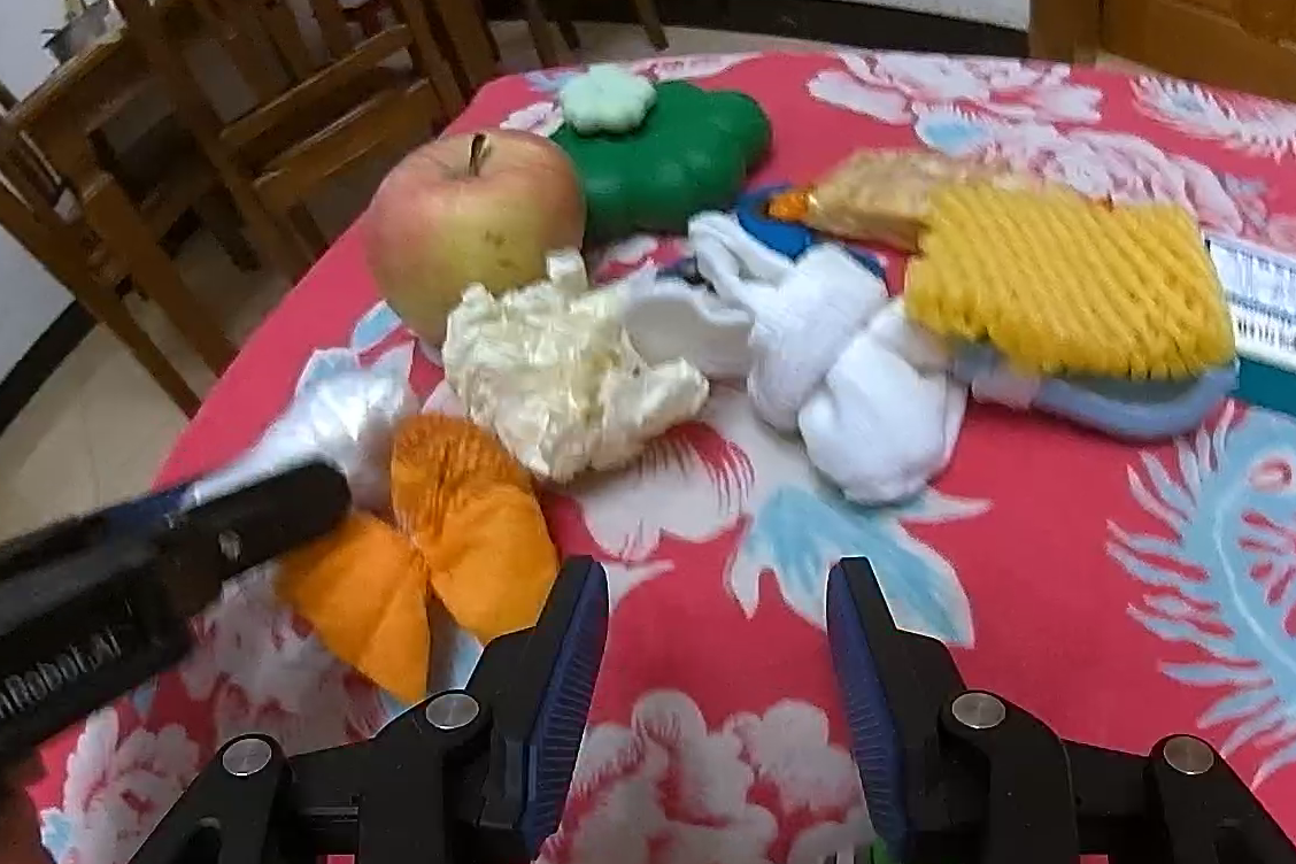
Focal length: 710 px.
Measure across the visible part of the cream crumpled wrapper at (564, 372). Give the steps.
Real span ≈ 5.2 cm
Endpoints: (499, 296), (638, 457)
Span in the image = √((638 − 499)² + (457 − 296)²) = 213 px
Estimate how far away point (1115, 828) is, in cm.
6.2
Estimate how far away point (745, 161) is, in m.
0.26
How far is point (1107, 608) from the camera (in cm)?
13.4
